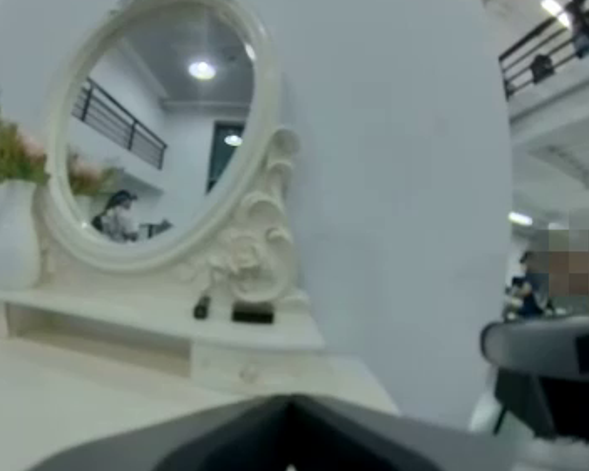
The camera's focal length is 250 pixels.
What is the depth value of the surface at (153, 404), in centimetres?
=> 24
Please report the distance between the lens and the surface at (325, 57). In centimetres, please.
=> 53
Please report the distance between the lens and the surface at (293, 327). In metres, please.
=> 0.36
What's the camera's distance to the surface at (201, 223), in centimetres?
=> 41
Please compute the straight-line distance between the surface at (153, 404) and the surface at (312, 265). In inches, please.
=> 14
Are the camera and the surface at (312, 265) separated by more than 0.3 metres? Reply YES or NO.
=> YES.
